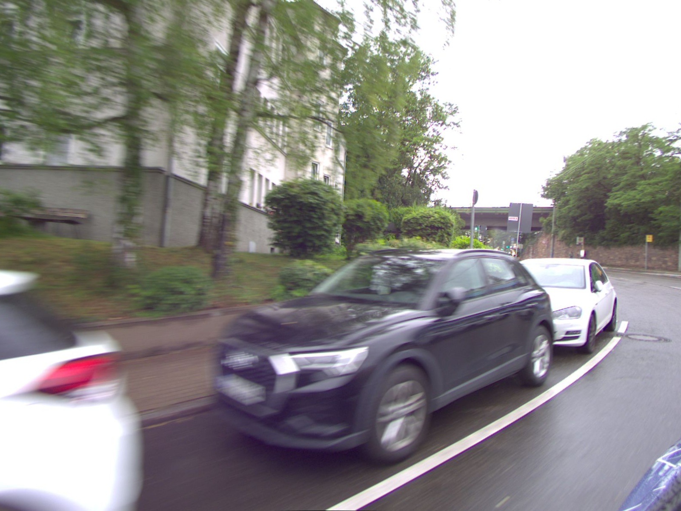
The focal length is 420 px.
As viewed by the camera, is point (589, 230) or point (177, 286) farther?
point (589, 230)

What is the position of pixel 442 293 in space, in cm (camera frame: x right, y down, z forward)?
(90, 32, 376)

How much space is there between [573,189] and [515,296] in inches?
2007

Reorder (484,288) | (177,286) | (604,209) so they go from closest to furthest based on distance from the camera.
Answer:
(484,288) < (177,286) < (604,209)

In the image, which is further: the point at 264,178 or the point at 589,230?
the point at 589,230

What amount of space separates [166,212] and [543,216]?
222 ft

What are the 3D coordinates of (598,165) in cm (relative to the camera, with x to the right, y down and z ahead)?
(2750, -923, 4562)

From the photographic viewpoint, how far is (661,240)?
137 ft

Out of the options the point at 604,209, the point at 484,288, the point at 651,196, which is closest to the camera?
the point at 484,288

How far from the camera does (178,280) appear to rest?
5.74 metres

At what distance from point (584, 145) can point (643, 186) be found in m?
22.0

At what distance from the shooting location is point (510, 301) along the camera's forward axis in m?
4.51

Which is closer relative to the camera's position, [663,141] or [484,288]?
[484,288]

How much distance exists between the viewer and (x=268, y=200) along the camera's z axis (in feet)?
34.8

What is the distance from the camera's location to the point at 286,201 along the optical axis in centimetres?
1016

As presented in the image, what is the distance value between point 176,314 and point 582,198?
61894 millimetres

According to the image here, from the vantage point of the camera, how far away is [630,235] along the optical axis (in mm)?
45924

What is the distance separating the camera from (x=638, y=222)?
46330mm

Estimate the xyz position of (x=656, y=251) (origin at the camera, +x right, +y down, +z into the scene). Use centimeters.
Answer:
(3133, -35, 4265)

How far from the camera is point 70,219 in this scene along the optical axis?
1047 centimetres

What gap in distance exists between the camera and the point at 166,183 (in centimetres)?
1037

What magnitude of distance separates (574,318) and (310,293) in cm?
426

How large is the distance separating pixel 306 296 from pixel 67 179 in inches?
368
